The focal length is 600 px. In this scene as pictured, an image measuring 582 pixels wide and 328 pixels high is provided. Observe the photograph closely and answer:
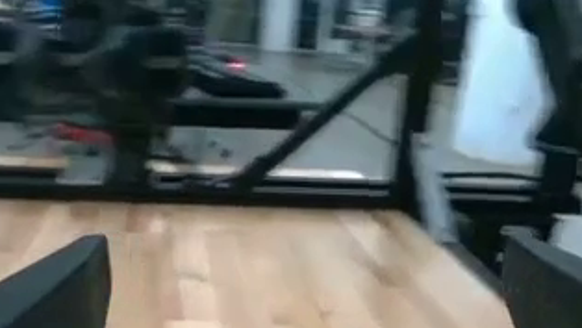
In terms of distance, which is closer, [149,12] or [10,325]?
[10,325]

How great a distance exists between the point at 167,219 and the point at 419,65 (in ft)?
1.21

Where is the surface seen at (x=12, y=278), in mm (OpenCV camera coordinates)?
(-40, 16, 83)

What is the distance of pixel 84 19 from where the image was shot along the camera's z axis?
1.803 feet

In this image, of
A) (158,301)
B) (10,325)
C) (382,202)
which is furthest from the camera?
(382,202)

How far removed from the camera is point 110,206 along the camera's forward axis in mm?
710

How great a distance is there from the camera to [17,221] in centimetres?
63.8

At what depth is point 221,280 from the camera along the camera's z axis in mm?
565

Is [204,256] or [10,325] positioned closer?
[10,325]

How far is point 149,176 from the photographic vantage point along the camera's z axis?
75.2cm

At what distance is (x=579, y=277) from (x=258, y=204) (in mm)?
686

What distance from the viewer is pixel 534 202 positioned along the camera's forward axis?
2.815 feet

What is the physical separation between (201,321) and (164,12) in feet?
0.94

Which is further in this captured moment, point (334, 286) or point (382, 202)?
point (382, 202)

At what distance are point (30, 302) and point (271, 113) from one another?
108.8 cm

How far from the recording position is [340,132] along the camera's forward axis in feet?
2.69

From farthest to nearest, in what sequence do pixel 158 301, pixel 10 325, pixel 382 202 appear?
pixel 382 202
pixel 158 301
pixel 10 325

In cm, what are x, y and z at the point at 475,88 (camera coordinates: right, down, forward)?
(107.5, -44.8, 359.3)

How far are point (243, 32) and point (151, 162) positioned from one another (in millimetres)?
3092

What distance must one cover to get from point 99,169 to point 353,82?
347 mm

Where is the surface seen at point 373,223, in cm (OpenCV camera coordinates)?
(10.1, 7.4, 76.1)

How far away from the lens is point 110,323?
473mm

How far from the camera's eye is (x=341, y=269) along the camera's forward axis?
2.030 ft
